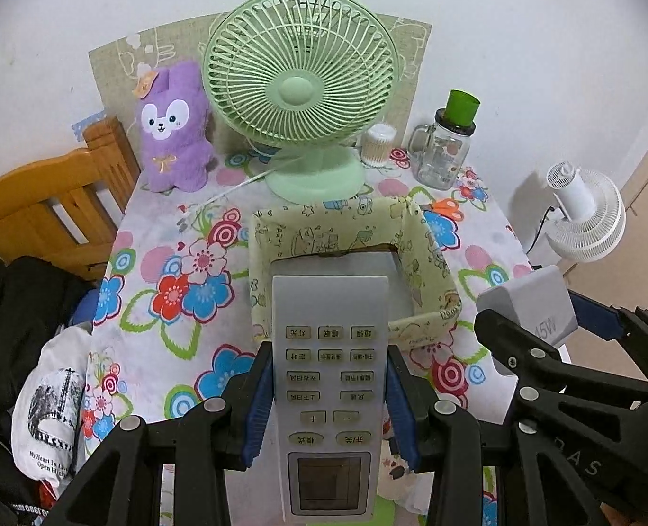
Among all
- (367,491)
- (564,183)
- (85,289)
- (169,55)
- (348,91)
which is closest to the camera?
(367,491)

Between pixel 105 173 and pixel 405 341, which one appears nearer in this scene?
pixel 405 341

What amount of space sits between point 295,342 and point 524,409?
0.08 m

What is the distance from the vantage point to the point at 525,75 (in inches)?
16.76

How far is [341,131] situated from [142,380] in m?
0.39

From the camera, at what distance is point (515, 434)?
0.190 ft

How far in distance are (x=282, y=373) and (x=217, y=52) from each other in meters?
0.30

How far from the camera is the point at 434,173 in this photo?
47.6cm

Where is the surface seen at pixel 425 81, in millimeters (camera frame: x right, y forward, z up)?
(192, 456, 352)

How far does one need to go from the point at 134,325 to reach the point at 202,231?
0.17 meters

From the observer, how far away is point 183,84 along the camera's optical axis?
1.170ft

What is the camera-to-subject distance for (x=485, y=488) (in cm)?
22.6

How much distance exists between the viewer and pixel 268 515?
0.696ft

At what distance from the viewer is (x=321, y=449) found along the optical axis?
0.10m

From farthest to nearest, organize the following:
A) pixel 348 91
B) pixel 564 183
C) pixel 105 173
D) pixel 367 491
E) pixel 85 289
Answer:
pixel 85 289 > pixel 564 183 > pixel 105 173 > pixel 348 91 > pixel 367 491

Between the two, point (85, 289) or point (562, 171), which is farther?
point (85, 289)

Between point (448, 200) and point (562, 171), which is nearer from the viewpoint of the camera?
point (448, 200)

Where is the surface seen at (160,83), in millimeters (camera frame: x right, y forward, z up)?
(-261, 347, 291)

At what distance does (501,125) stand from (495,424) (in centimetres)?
71.5

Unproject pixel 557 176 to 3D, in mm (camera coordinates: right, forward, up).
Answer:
(590, 538, 228)

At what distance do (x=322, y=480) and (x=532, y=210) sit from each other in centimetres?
108.0

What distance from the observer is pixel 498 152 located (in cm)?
61.5

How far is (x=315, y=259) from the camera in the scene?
38.4 centimetres
